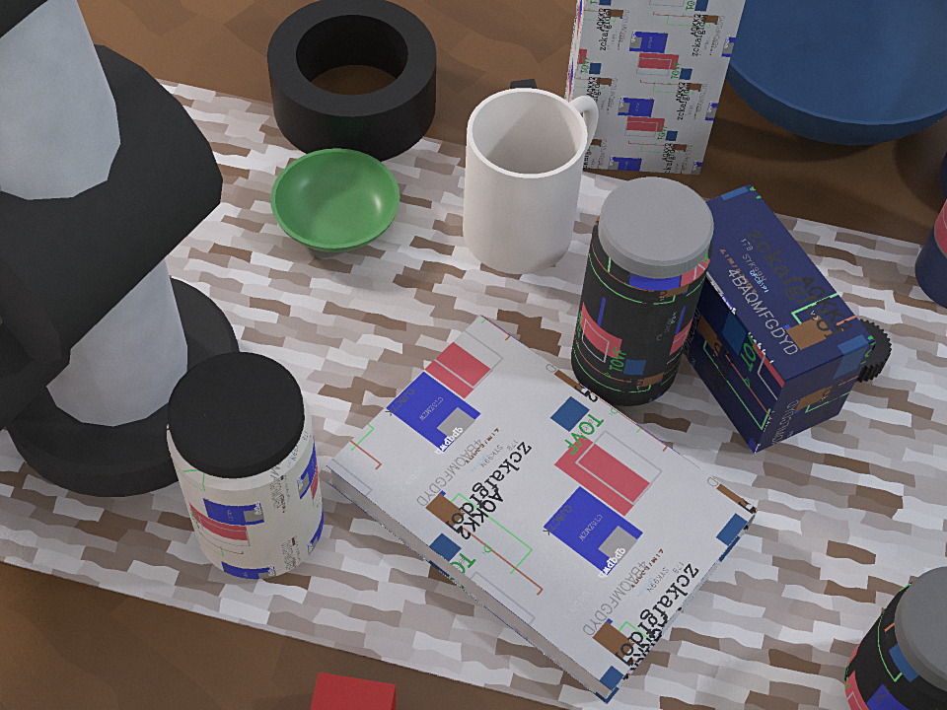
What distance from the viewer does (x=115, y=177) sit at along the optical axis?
0.63m

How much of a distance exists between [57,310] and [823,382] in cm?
42.0

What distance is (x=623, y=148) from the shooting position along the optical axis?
36.05 inches

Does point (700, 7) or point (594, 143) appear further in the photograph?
point (594, 143)

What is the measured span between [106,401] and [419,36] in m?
0.35

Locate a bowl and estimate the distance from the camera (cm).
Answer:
(334,199), 90.5 cm

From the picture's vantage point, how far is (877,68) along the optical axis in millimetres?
991

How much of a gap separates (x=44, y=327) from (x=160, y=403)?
0.15 metres

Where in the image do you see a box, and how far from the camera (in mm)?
[770, 327], 764 mm

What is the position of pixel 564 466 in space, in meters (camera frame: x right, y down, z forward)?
(0.052, 0.064, 0.780)

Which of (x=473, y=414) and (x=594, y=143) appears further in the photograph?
(x=594, y=143)

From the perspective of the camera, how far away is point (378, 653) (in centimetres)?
73.8

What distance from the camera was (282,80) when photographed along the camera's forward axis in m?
0.90

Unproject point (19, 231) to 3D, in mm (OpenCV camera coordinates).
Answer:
(-202, -55, 602)

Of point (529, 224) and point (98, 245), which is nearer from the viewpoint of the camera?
point (98, 245)

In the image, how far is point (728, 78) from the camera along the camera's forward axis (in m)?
0.92

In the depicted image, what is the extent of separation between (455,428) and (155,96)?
262 millimetres

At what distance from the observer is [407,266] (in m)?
0.88

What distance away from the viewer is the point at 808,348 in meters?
0.76
